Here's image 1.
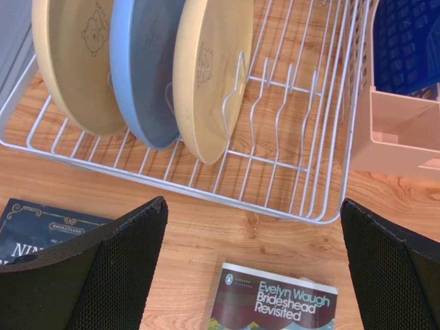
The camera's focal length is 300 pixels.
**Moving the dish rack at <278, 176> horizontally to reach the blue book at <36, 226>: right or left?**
left

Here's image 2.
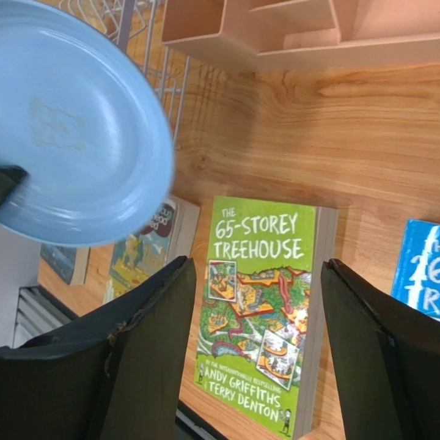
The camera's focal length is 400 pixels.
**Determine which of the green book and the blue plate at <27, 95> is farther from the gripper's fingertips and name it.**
the blue plate

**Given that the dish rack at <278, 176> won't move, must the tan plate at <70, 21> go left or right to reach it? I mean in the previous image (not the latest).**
right

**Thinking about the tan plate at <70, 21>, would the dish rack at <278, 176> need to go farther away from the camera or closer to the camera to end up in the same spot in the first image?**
closer

